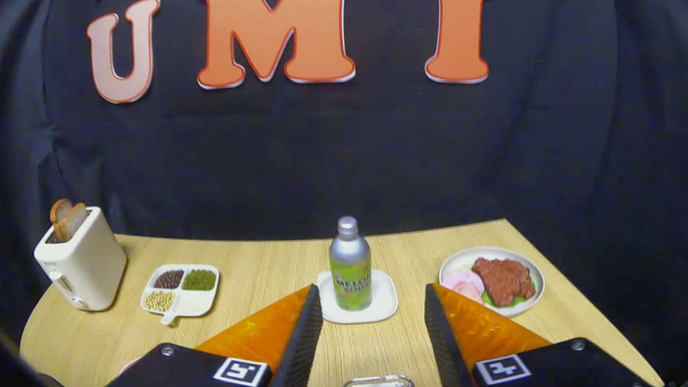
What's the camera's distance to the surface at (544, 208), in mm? 727 mm
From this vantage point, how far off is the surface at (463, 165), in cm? 73.5 cm
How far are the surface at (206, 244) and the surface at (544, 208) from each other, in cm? 92.1 cm
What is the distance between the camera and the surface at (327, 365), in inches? 15.4 in
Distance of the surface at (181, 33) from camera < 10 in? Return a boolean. false
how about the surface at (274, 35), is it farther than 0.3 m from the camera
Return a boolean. true
